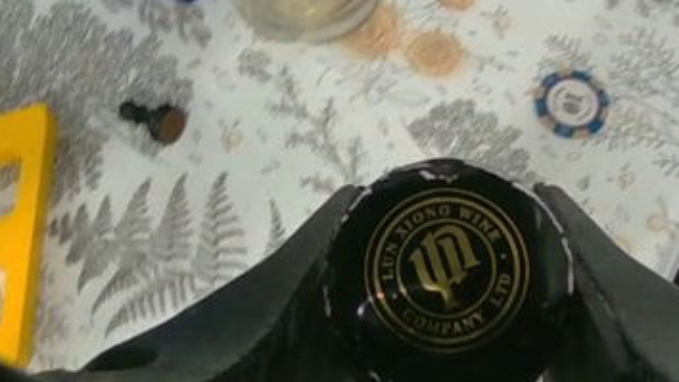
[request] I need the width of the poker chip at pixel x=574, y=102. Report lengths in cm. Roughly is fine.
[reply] 4
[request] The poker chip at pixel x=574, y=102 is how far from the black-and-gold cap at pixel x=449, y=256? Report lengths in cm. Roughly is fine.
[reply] 36
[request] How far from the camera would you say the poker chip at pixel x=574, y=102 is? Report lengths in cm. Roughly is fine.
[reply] 44
